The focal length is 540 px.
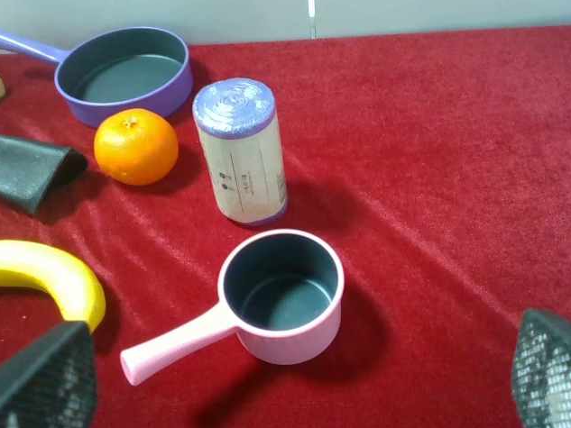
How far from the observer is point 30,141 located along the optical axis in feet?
1.67

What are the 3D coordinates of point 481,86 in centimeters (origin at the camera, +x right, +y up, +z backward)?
(20.4, 13.3, -57.2)

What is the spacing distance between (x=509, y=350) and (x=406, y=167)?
7.48 inches

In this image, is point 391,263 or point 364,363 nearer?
point 364,363

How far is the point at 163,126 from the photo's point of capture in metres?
0.50

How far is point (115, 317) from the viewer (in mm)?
426

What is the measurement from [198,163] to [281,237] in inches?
6.64

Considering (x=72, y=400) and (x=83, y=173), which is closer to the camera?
(x=72, y=400)

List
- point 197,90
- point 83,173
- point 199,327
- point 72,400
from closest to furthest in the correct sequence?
1. point 72,400
2. point 199,327
3. point 83,173
4. point 197,90

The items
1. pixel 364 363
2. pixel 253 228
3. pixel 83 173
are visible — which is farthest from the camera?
pixel 83 173

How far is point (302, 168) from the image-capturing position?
51.5cm

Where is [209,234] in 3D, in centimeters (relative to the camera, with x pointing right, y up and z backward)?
(-6.6, -1.8, -47.2)

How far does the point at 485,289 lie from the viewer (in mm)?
415

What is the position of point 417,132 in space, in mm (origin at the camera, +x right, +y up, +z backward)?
(129, 80, -535)

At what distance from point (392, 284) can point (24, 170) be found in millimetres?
340

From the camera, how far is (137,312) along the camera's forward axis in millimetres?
427

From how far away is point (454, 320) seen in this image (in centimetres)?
40.1

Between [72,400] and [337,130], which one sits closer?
[72,400]

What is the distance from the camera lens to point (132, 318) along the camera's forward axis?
1.391 feet

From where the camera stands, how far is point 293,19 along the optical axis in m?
0.65

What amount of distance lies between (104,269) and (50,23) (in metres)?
0.38

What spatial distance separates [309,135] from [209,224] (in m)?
0.14

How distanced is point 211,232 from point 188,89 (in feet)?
0.66
